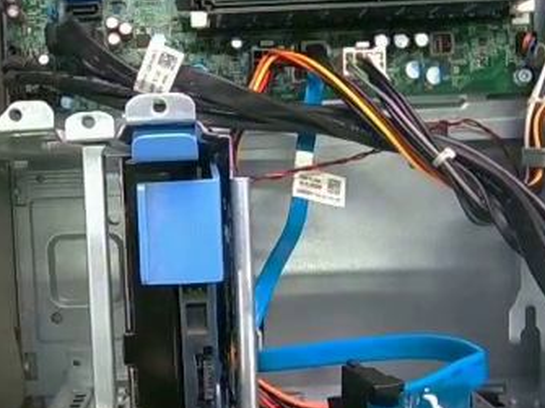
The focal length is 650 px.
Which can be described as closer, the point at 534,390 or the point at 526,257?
the point at 526,257

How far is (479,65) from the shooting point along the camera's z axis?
315 mm

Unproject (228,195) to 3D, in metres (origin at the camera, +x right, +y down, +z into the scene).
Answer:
(-0.012, -0.002, 0.174)

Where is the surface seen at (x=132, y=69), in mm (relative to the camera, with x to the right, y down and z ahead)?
(-52, -50, 233)

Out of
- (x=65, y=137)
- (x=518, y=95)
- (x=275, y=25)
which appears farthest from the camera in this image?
(x=518, y=95)

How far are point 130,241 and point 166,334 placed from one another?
2.7 centimetres

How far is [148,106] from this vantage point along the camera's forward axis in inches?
6.21

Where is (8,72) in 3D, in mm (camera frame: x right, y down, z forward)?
(-118, -59, 275)

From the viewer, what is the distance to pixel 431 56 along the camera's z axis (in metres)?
0.309

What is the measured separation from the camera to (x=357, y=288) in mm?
331

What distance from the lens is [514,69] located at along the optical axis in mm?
317

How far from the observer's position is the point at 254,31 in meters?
0.294

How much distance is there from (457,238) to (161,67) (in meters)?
0.182

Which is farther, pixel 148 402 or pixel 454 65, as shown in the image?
pixel 454 65

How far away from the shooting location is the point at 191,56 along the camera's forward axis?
29.4cm

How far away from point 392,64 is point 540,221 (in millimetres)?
105

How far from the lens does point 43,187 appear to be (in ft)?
0.989

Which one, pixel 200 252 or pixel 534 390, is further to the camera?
pixel 534 390

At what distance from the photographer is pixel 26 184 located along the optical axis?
30.0 centimetres

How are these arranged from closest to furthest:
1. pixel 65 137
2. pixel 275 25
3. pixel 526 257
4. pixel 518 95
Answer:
pixel 65 137, pixel 526 257, pixel 275 25, pixel 518 95

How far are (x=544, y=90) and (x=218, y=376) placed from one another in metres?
0.214

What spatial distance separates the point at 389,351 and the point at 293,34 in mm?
152

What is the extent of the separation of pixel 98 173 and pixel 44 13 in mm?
160
